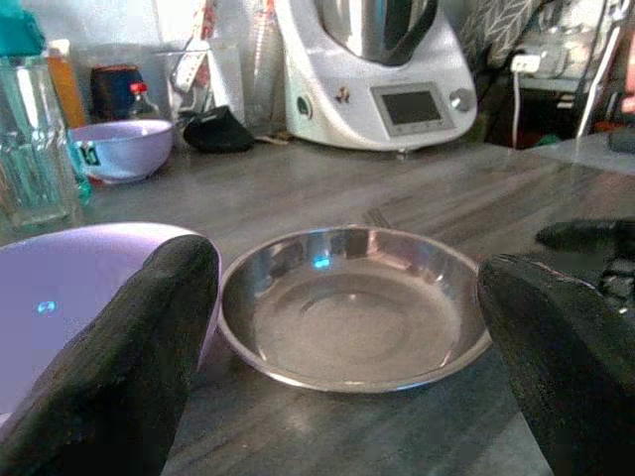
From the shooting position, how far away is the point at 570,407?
0.222 feet

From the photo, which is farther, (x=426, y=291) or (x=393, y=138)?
(x=393, y=138)

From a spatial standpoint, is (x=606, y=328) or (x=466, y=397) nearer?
(x=606, y=328)

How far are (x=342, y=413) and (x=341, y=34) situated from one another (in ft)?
1.894

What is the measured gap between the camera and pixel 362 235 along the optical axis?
29.8cm

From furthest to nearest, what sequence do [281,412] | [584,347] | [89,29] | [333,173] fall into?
[89,29], [333,173], [281,412], [584,347]

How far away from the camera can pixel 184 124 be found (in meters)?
0.645

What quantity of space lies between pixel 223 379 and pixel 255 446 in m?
0.044

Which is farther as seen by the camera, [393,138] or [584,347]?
[393,138]

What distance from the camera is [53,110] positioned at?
0.331m

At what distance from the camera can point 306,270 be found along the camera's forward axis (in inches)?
11.11

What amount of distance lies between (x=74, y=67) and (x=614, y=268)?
67.0 cm

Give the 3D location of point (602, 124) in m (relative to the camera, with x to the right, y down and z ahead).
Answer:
(0.518, -0.207, 0.737)

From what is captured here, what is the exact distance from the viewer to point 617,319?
66 millimetres

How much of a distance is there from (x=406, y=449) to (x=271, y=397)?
0.224 feet

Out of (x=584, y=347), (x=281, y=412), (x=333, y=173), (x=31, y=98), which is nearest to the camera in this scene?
(x=584, y=347)

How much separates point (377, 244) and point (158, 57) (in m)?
0.543

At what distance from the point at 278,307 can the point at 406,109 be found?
44.0cm

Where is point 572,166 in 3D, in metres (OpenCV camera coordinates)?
(0.331, -0.092, 0.526)

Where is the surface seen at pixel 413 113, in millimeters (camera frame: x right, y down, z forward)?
(135, -182, 594)

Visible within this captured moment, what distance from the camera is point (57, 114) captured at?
13.16 inches

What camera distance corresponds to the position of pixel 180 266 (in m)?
0.082

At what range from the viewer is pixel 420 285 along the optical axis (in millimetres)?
272
